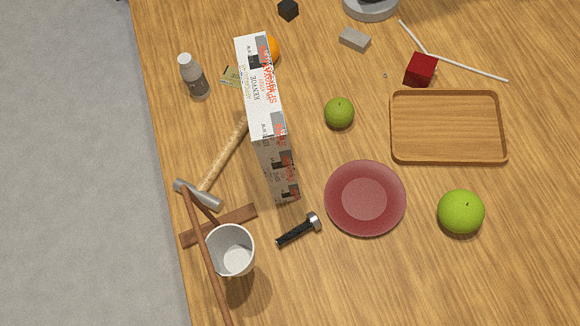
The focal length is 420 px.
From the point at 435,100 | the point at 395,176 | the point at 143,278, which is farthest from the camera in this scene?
the point at 143,278

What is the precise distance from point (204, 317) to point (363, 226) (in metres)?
0.341

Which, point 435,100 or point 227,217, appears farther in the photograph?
point 435,100

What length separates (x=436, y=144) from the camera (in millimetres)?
865

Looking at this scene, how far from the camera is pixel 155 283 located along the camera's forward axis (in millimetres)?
1667

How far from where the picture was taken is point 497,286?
29.41 inches

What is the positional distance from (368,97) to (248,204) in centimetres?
35.7

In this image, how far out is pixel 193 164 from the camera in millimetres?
902

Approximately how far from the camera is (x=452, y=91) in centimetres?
89.6

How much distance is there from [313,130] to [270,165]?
0.257m

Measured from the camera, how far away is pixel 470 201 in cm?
73.9

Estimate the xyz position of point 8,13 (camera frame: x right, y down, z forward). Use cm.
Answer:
(-158.5, -84.5, 236.0)

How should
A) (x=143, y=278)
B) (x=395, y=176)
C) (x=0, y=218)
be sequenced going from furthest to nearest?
(x=0, y=218) → (x=143, y=278) → (x=395, y=176)

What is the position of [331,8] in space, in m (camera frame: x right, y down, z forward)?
(0.102, -0.386, 1.043)

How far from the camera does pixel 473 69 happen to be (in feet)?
3.038

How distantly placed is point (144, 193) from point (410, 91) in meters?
1.324

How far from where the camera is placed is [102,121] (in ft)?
6.575

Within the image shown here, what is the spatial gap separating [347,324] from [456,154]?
0.401m

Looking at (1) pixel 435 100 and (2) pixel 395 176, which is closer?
(2) pixel 395 176

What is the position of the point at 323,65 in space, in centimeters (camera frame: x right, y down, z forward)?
(7.8, -22.8, 97.6)

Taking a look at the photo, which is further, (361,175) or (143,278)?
(143,278)

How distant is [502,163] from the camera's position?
83.0 cm

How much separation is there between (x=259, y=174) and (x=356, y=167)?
0.202 m
